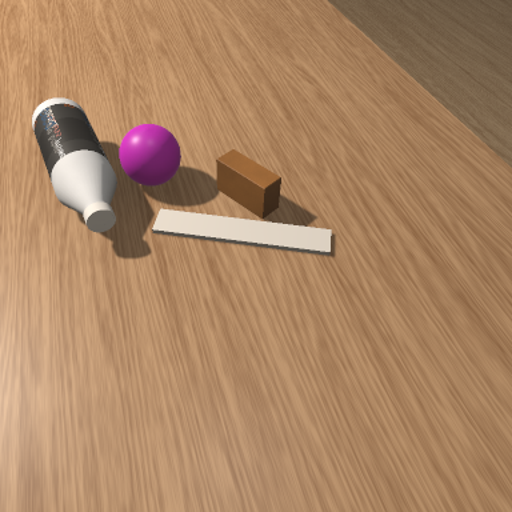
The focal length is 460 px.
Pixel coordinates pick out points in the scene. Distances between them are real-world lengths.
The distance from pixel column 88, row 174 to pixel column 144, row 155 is 64 millimetres.
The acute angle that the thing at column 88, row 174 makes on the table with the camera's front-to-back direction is 30 deg.
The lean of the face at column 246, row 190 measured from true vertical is 0 deg.
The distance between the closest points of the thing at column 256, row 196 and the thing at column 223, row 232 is 8 millimetres.
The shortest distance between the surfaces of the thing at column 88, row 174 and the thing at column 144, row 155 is 12 millimetres.
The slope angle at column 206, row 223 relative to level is 0 deg.
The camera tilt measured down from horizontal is 49 deg.
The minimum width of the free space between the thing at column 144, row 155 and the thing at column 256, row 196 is 45 millimetres.
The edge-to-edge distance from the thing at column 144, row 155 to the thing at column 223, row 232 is 32 millimetres.
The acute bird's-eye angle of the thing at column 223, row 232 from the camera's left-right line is 8 deg.
